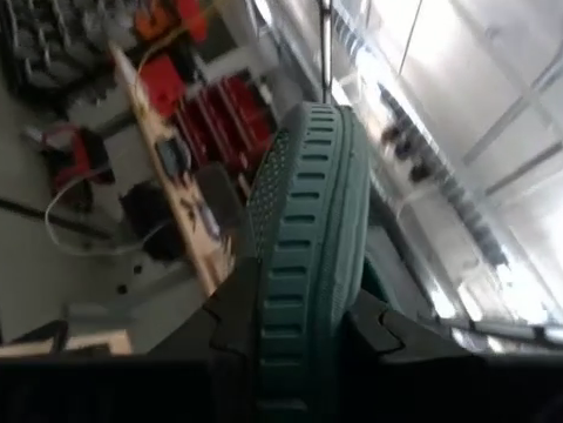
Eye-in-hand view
From the lens, the surface at 68,149 is about 2.58 meters away.
The camera's distance to the surface at 431,281 comes out to 4.59 meters.
The surface at 461,162 is at a depth of 3.85 meters.
The range from the camera to the surface at 113,26 is 2.45 meters.
The picture puts the surface at 561,113 at a depth of 2.60 meters.
Looking at the surface at 68,116 and the surface at 165,146, the camera sits closer to the surface at 165,146.
